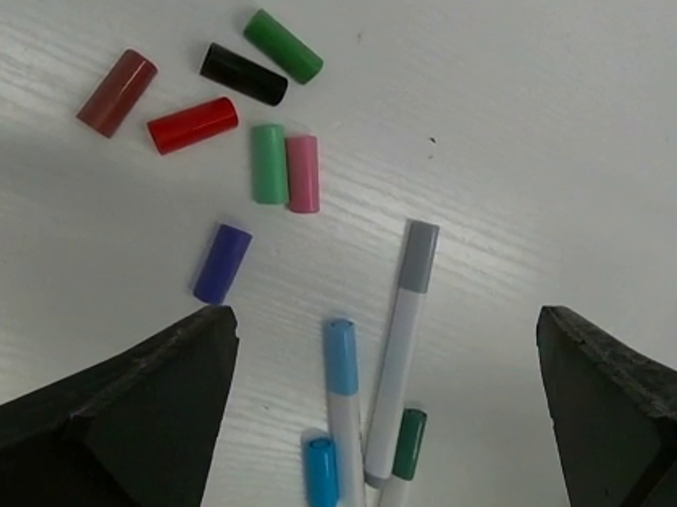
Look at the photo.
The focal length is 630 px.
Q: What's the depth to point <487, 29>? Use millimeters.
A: Roughly 275 millimeters from the viewpoint.
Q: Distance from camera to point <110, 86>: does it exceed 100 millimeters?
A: yes
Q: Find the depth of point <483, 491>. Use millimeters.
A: Around 318 millimeters.
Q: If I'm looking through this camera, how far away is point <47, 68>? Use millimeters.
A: It's 221 millimeters away.
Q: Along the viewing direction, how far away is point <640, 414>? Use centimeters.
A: The camera is 8.0 centimeters from point <640, 414>.
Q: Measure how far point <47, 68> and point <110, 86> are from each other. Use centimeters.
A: Looks like 2.0 centimeters.
